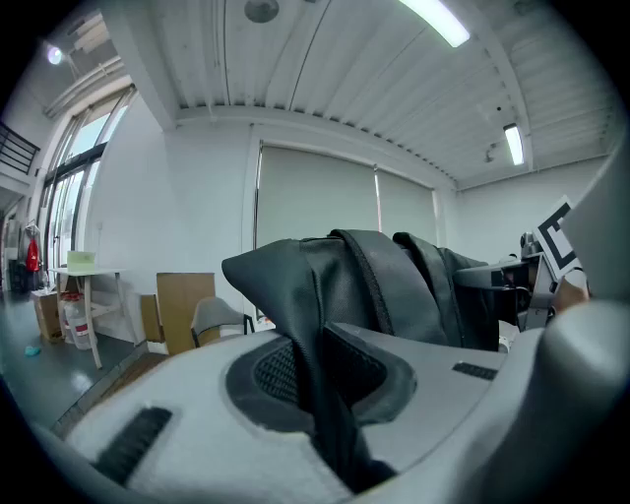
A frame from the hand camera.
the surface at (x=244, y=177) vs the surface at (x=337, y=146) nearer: the surface at (x=244, y=177)
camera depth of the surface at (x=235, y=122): 1.30 metres
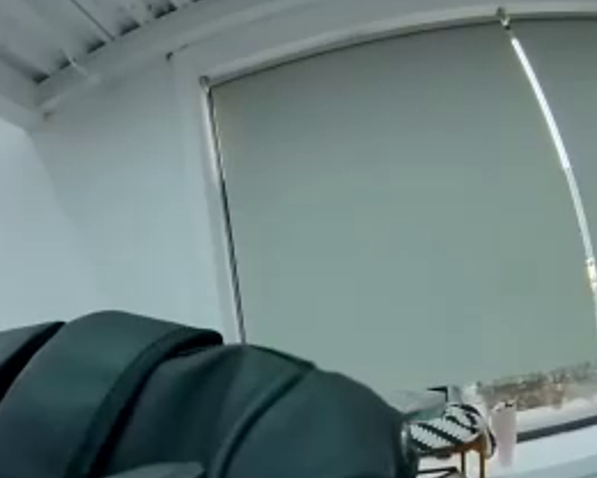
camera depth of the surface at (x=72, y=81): 1.80 metres
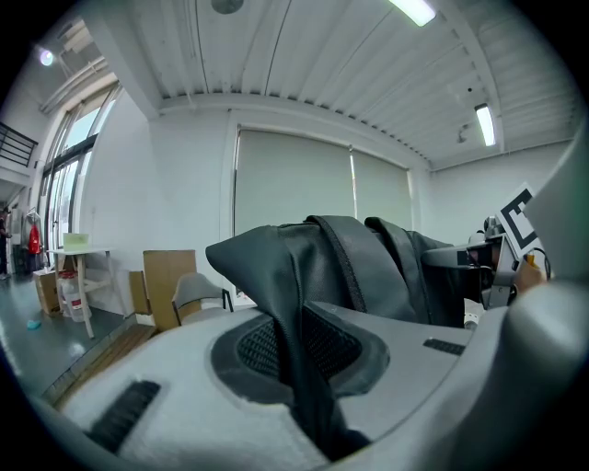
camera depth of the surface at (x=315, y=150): 1.79 metres
